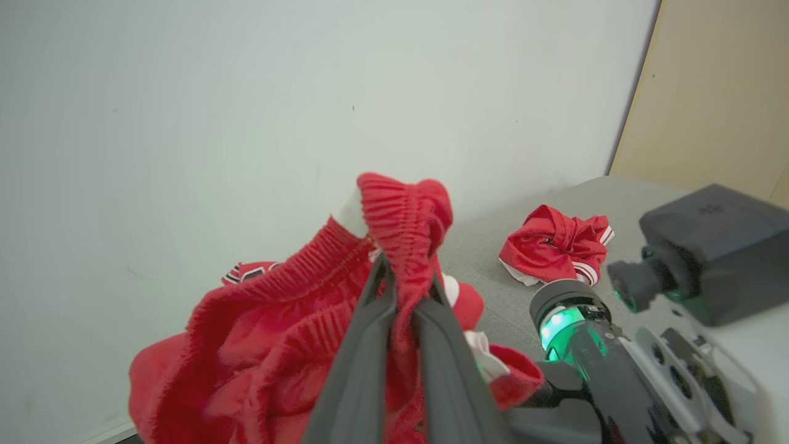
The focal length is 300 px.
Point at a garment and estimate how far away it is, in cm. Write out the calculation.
Pixel: (555, 250)
Endpoints: (506, 239), (604, 257)
Apparent size = sqrt((604 - 506)^2 + (257 - 239)^2) = 100 px
True size: about 16.2 cm
Depth = focal length * true size / apparent size = 300 * 16.2 / 100 = 48.6 cm
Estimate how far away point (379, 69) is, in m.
0.594
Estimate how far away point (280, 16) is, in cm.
46.1
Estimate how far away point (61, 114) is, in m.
0.358
